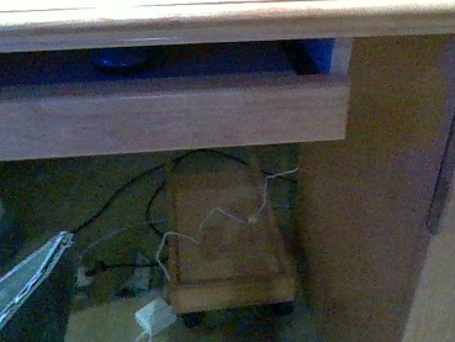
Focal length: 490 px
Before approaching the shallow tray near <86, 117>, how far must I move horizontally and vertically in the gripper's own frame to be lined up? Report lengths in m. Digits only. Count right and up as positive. -0.113, -0.090
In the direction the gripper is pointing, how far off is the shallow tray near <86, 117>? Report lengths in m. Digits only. 0.233
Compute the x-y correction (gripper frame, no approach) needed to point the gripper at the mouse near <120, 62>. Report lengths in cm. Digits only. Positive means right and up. -9.0, -5.7
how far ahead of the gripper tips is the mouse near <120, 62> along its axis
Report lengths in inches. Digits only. 10.1
